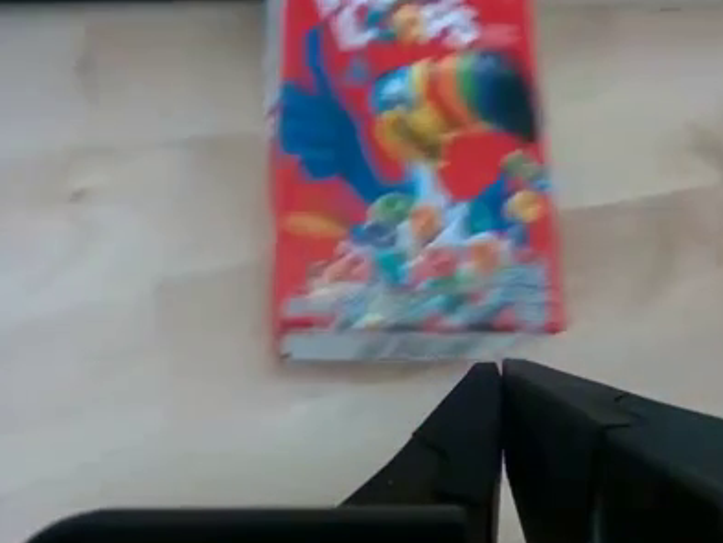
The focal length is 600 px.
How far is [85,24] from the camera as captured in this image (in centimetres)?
21.9

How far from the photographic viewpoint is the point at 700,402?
0.201 metres

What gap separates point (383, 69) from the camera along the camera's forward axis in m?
0.175

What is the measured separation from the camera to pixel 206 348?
186 millimetres

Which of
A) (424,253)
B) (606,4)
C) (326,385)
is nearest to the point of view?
(424,253)

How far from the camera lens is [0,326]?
180 millimetres

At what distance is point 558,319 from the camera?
157 mm

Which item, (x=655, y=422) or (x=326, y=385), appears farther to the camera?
(x=326, y=385)

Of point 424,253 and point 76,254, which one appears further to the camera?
point 76,254

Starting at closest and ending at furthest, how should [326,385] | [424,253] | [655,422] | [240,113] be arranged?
[655,422], [424,253], [326,385], [240,113]

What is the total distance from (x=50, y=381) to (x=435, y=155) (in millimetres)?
124

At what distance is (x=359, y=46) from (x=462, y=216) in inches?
2.33

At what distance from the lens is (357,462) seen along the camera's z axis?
7.07 inches

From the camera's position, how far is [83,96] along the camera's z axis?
0.210 meters

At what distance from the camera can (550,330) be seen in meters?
0.156

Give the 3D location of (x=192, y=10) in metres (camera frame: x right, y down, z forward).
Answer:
(-0.060, -0.095, 0.228)

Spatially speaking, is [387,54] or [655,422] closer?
[655,422]

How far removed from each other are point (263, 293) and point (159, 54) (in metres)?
0.095

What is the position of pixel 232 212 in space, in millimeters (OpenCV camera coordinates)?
(-41, -19, 203)

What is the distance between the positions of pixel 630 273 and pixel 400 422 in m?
0.106

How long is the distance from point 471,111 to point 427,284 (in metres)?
0.058

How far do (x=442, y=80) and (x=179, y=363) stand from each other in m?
0.115

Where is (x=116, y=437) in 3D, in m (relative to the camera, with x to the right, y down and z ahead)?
(-0.067, 0.046, 0.174)
